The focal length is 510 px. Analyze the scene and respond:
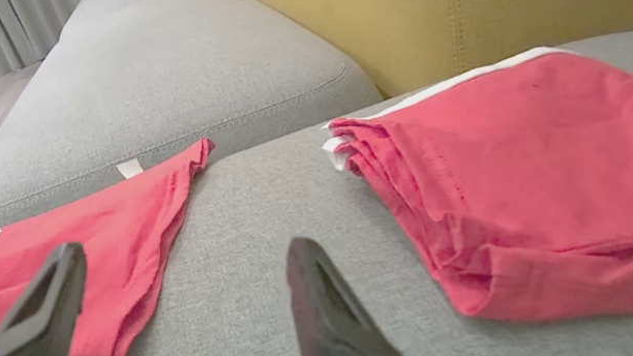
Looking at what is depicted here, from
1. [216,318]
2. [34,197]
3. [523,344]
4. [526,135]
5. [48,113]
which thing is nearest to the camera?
[523,344]

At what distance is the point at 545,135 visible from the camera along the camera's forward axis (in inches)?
10.07

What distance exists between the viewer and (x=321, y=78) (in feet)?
2.01

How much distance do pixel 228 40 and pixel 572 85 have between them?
537mm

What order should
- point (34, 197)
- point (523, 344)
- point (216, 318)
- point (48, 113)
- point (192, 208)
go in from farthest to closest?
1. point (48, 113)
2. point (34, 197)
3. point (192, 208)
4. point (216, 318)
5. point (523, 344)

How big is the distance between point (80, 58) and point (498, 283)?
934 mm

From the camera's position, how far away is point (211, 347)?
21.1cm

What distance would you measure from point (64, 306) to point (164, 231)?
0.714 feet

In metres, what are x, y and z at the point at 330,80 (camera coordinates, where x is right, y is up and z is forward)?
(0.013, 0.111, 0.614)

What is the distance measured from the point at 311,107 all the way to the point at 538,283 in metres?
0.42

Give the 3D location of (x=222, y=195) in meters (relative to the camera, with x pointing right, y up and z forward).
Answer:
(-0.061, -0.011, 0.336)

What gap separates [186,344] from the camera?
0.21 m

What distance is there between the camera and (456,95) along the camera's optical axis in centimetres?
29.5

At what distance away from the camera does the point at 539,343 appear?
19.6cm

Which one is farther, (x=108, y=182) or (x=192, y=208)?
(x=108, y=182)

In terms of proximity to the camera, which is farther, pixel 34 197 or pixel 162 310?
pixel 34 197

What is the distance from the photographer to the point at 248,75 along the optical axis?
2.032ft

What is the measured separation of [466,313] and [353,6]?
0.57m

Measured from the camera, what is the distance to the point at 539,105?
27.8 cm

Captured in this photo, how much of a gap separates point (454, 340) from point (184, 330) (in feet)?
0.36

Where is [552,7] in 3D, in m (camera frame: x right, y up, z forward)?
(0.214, 0.158, 0.557)

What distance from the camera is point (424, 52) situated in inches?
23.42

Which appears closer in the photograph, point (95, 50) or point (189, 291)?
point (189, 291)
